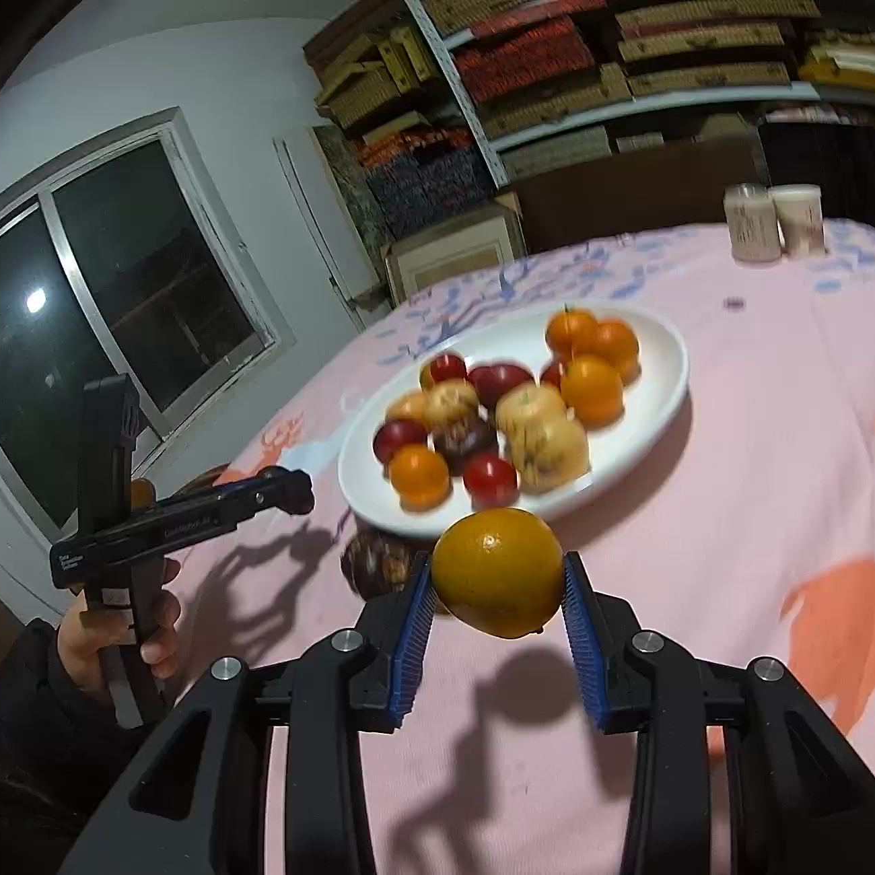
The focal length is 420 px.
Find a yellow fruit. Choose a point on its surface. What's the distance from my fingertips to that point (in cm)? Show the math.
Where the fingertips would meet: pixel (503, 573), depth ≈ 12.9 cm
Yellow fruit: pixel (498, 563), depth ≈ 10.2 cm
Forward = object depth − fingertip depth = 10.2 − 12.9 = -2.7 cm
Right of the fingertips ≈ -0.1 cm
Down from the fingertips ≈ -1.0 cm
Straight-line distance = √(forward² + right² + down²) = √((-2.7)² + (-0.1)² + (-1.0)²) = 2.9 cm
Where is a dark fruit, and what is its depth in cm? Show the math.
Position in the image: (394, 435)
Opposite edges: (373, 450), (422, 424)
Size in pixels = √((422 − 373)² + (450 − 424)²) = 55 px
Actual size ≈ 3.9 cm
Depth = focal length × actual size ÷ size in pixels = 420 × 3.9 ÷ 55 = 29.8 cm
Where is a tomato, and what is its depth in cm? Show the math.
Position in the image: (491, 478)
Opposite edges: (463, 482), (517, 475)
Size in pixels = √((517 − 463)² + (482 − 475)²) = 54 px
Actual size ≈ 3.0 cm
Depth = focal length × actual size ÷ size in pixels = 420 × 3.0 ÷ 54 = 23.3 cm
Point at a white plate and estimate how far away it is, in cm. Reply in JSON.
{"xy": [659, 377], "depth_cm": 25.6}
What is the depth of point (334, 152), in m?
1.330
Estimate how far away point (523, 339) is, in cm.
37.5
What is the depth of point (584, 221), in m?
1.217
